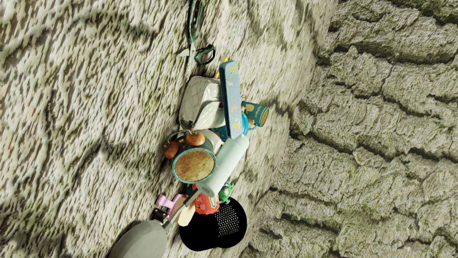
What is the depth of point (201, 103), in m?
0.846
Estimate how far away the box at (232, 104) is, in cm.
86.8
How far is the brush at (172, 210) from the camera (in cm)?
97.4
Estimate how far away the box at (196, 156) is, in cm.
96.7
